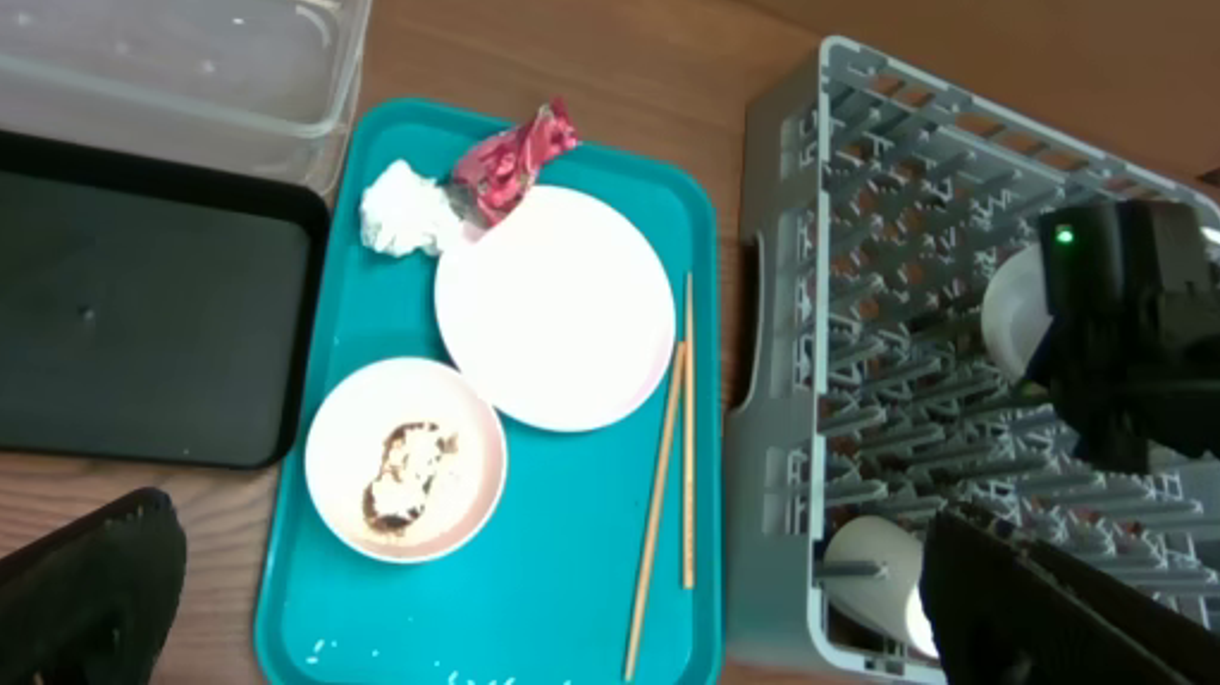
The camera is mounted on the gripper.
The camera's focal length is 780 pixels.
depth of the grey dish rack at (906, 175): 0.75 m
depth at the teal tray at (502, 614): 0.49 m
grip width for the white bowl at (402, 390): 0.12 m
